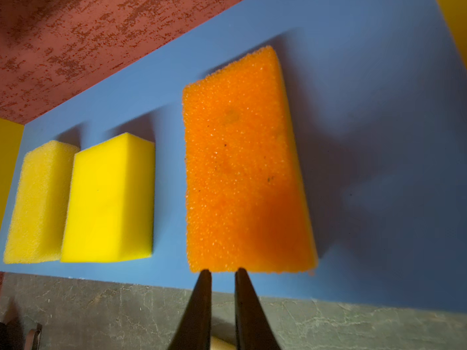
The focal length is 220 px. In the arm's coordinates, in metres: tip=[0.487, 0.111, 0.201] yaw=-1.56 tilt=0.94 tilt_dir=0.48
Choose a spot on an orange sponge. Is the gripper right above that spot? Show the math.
Orange sponge: pixel (242, 169)
Spot straight below the gripper: (253, 272)
Error right in the picture ≈ 0.005 m, ignoring height (the point only appears left of the landing spot because of the viewpoint)
Error up in the picture ≈ 0.051 m
Picture right, in the arm's axes = (cos(yaw), sin(yaw)) = (cos(-1.56), sin(-1.56)) = (0.011, -1.000)
Picture up, in the arm's axes = (-sin(yaw), cos(yaw)) = (1.000, 0.011)
Move = error right × picture right + error up × picture up = 0.005 × (0.011, -1.000) + 0.051 × (1.000, 0.011) = (0.051, -0.004) m
Target = tip + move = (0.487, 0.111) + (0.051, -0.004) = (0.538, 0.107) m
Length of the move = √(0.051² + (-0.004)²) = 0.051 m
Lined up (within 0.02 m)? 0.051 ≥ 0.02, so no
